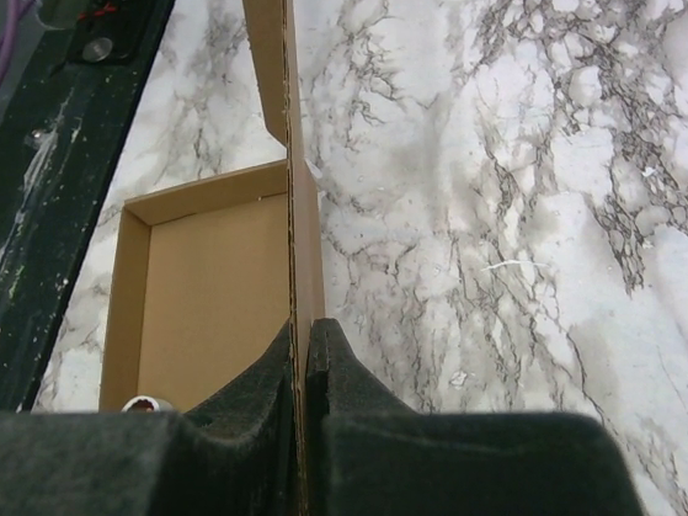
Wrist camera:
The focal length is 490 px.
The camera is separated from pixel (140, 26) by 18.0 in.
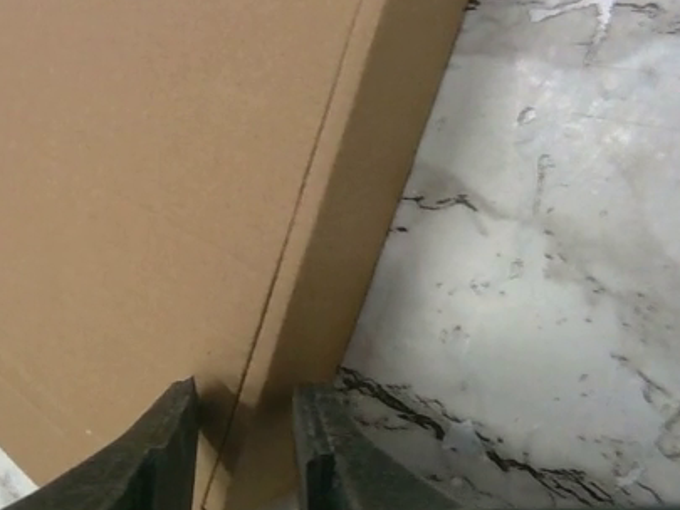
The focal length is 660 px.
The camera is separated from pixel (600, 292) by 5.2 in.
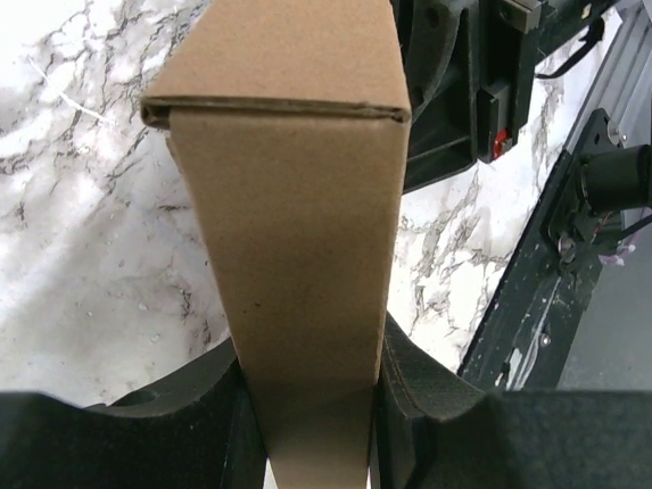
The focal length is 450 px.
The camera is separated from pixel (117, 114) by 8.9 in.
